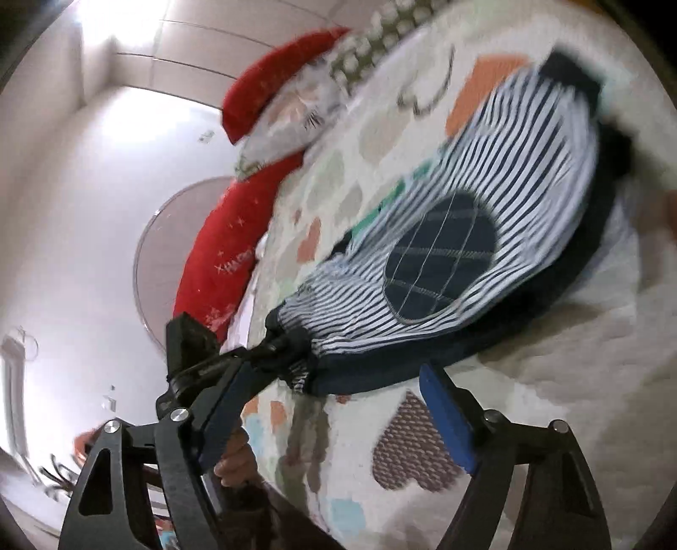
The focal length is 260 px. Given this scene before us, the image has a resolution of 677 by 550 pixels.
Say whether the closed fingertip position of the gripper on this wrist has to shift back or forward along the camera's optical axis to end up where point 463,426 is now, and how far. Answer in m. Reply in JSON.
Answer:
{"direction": "back", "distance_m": 0.061}

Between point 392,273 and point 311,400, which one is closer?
point 392,273

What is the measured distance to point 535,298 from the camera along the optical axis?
9.9 cm

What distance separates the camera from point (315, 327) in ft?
0.89

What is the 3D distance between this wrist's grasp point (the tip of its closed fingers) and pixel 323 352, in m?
0.12

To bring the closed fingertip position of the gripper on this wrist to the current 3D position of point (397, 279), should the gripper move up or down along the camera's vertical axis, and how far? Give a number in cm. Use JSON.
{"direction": "up", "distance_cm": 4.6}

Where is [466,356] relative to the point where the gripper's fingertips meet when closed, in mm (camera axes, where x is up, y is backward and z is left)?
(0, -1, -73)

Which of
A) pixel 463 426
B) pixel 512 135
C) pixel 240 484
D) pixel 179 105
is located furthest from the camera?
pixel 179 105

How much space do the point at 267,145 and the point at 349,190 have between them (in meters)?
0.47

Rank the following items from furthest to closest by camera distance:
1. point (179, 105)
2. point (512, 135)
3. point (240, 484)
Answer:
point (179, 105)
point (240, 484)
point (512, 135)

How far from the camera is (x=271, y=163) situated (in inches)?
28.17

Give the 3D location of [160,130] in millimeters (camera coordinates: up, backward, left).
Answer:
(1427, -1587, 1532)

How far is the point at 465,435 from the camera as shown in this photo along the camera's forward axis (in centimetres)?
6.5

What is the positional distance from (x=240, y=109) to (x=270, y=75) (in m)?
0.15

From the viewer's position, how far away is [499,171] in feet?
0.39

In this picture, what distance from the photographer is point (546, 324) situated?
0.09 metres

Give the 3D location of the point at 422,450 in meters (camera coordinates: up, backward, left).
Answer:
(-0.098, -0.132, -0.054)

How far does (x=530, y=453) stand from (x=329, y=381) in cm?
19.6

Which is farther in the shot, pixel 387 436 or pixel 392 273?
pixel 392 273

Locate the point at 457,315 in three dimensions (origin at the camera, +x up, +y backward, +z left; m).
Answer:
(-0.013, -0.131, -0.067)

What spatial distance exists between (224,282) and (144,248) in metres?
1.07

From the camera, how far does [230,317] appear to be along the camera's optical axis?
970 millimetres

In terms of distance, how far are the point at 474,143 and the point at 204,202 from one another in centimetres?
194.6

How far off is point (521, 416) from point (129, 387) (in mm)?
1815

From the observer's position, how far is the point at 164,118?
1608mm

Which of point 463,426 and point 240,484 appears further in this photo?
point 240,484

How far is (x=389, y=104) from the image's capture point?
0.987ft
